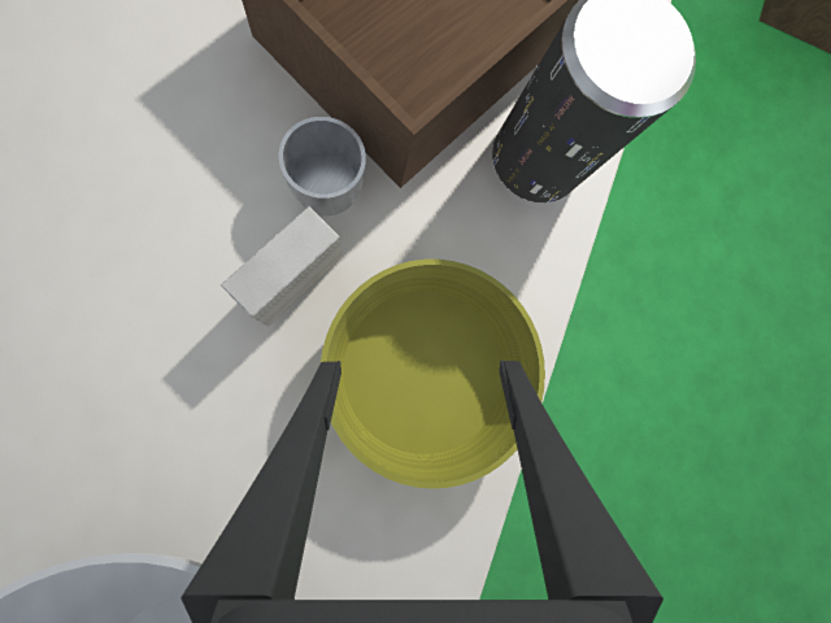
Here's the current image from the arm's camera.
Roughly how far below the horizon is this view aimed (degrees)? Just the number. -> 80
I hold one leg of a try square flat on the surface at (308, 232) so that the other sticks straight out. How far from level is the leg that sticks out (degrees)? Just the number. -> 90
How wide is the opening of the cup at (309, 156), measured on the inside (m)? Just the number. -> 0.044
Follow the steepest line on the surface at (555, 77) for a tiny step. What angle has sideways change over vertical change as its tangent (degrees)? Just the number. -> 0
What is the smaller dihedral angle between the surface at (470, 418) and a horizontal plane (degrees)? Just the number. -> 0
